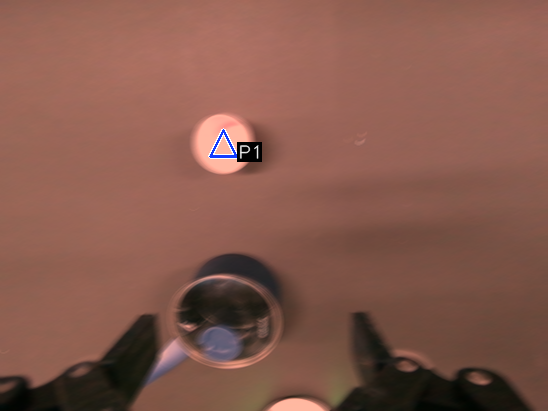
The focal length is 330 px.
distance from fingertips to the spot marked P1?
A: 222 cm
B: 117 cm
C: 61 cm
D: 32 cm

D: 32 cm

